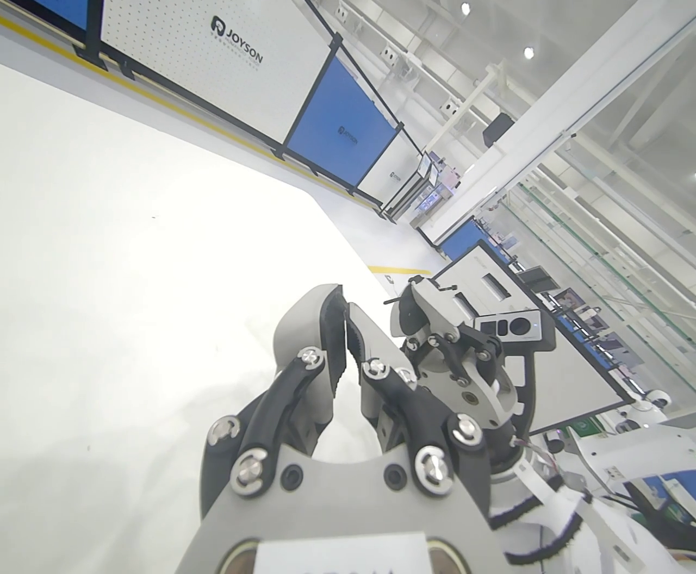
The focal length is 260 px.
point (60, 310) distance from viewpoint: 17 cm.
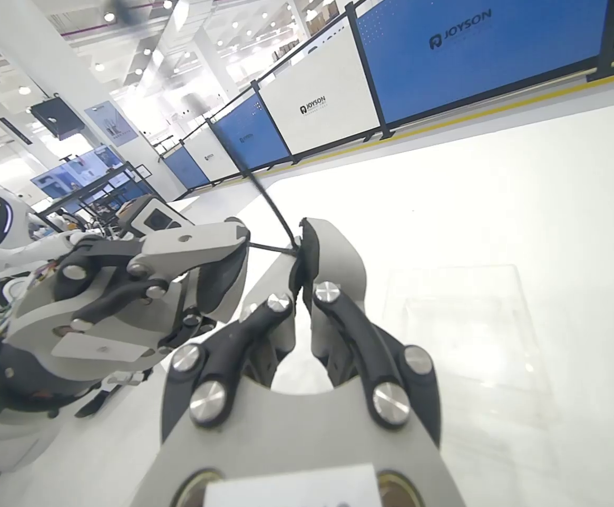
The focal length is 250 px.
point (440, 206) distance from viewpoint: 33 cm.
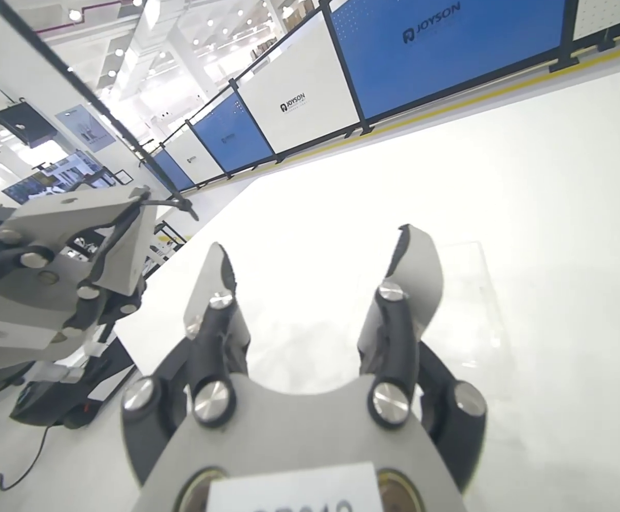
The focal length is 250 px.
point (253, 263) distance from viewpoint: 41 cm.
